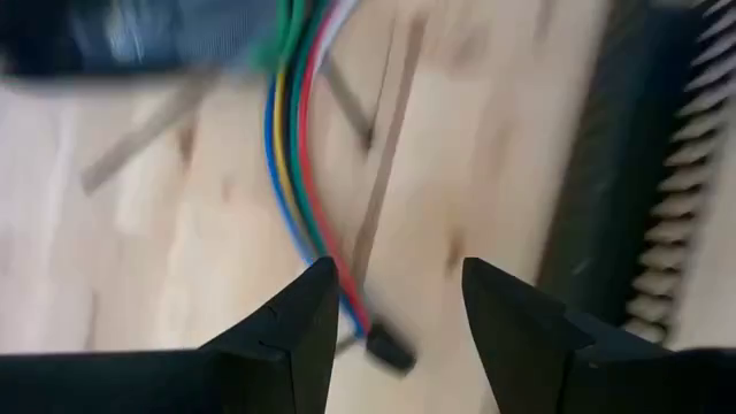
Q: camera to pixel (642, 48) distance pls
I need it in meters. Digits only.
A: 0.220
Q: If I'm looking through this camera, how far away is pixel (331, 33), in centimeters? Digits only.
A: 23.9
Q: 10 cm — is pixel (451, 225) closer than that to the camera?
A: no
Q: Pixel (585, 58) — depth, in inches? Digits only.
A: 8.9
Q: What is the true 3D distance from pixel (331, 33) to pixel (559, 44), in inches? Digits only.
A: 5.6
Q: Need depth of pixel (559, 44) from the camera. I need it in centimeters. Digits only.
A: 22.7
